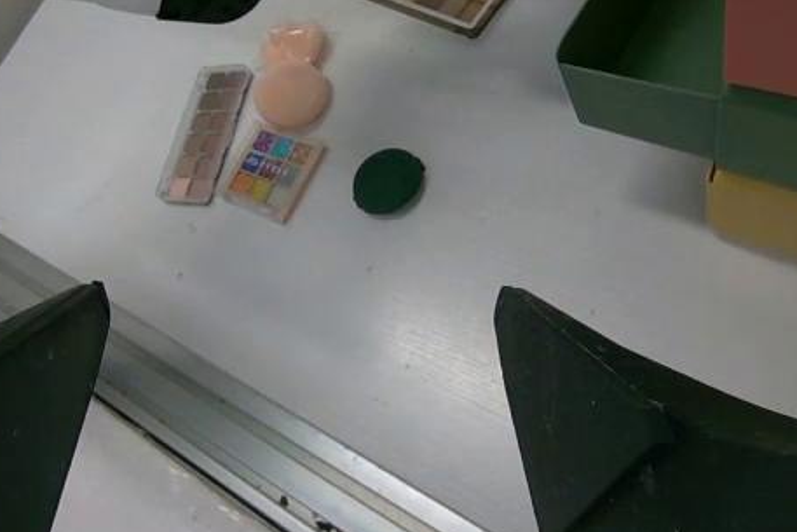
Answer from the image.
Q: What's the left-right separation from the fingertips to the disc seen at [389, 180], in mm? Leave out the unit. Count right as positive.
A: 50
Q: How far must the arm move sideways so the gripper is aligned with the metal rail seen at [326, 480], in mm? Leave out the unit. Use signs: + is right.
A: 7
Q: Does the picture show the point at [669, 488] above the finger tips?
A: no
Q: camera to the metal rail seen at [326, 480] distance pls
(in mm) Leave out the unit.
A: 423
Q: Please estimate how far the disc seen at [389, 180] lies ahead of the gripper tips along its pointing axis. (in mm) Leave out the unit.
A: 250
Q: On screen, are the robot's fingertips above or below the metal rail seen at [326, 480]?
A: above
